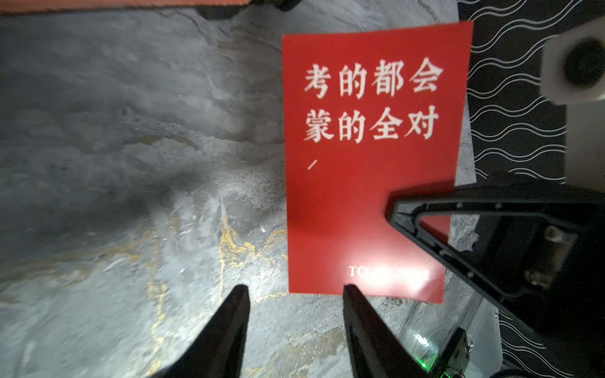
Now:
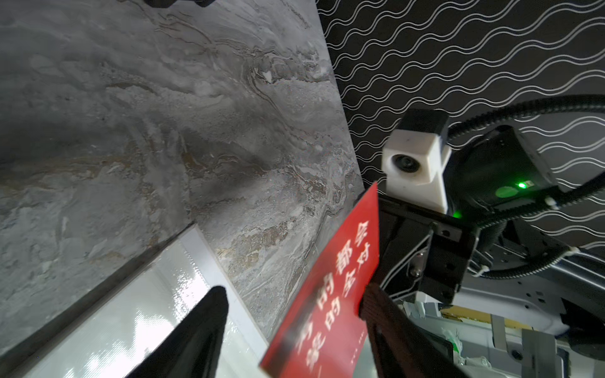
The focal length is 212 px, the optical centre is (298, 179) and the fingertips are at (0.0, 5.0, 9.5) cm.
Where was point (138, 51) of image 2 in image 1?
[180, 87]
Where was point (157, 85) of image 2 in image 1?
[199, 134]
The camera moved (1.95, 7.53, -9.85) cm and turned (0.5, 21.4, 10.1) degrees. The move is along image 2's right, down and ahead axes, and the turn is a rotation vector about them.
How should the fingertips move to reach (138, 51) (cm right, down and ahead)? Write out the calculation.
Match in image 1: (180, 87)
Lens distortion: small
Without the rotation = (180, 87) rotated by (-0.5, -21.4, -10.1) degrees = (19, 93)
Parallax in x = 19 - 138 = -119 px
Pixels from centre = 19 - 298 = -279 px
Depth = (focal length * move right - pixels from centre * move ahead) / parallax = (212 * 1.95 - (-279) * (-9.85)) / (-119) = (413.4 - 2748.15) / (-119) = -2334.75 / (-119) = 19.6 cm
Right of the camera ≈ -14.8 cm
Down from the camera ≈ -11.0 cm
Offset = (right, down, depth) - fingertips = (-14.8, -11.0, 19.6) - (0.0, 5.0, 9.5) = (-14.8, -16.0, 10.1) cm
Between the fingers? no
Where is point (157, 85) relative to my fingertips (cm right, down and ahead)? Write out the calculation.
Match in image 1: (199, 134)
Lens distortion: small
Without the rotation = (199, 134) rotated by (-0.5, -21.4, -10.1) degrees = (66, 154)
Parallax in x = 66 - 157 = -91 px
Pixels from centre = 66 - 298 = -232 px
Depth = (focal length * move right - pixels from centre * move ahead) / parallax = (212 * 1.95 - (-232) * (-9.85)) / (-91) = (413.4 - 2285.2) / (-91) = -1871.8 / (-91) = 20.6 cm
Right of the camera ≈ -13.7 cm
Down from the camera ≈ -8.6 cm
Offset = (right, down, depth) - fingertips = (-13.7, -8.6, 20.6) - (0.0, 5.0, 9.5) = (-13.7, -13.6, 11.1) cm
Between the fingers? no
